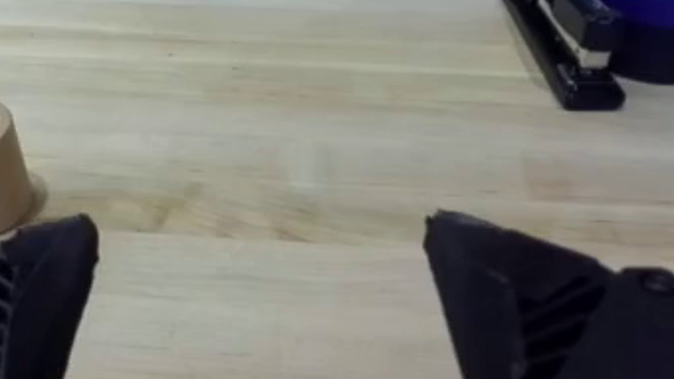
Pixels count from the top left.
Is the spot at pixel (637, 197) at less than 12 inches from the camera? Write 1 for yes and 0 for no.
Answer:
0
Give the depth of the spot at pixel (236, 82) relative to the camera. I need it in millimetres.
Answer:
about 517 millimetres
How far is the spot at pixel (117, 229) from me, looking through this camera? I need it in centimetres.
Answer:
about 39.7 centimetres
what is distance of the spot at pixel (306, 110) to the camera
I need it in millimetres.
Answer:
about 496 millimetres
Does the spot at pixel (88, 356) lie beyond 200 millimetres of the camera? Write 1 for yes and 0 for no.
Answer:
1
